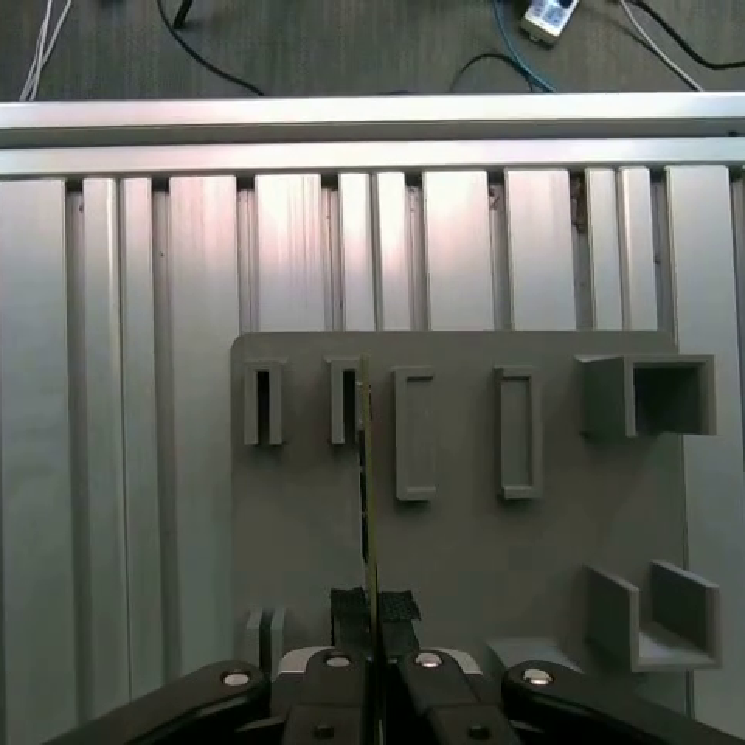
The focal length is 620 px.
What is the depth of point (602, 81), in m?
1.156
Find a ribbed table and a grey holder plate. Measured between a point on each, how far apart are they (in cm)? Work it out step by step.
Ribbed table: pixel (24, 466), depth ≈ 28.0 cm
Grey holder plate: pixel (458, 559), depth ≈ 27.8 cm
Offset across the image ≈ 20.3 cm
Depth offset = 28.0 - 27.8 = 0.2 cm
Total distance = √(offset across the image² + depth offset²) = √(20.3² + 0.2²) = 20.3 cm
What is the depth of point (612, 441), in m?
0.283
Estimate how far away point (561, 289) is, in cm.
29.1
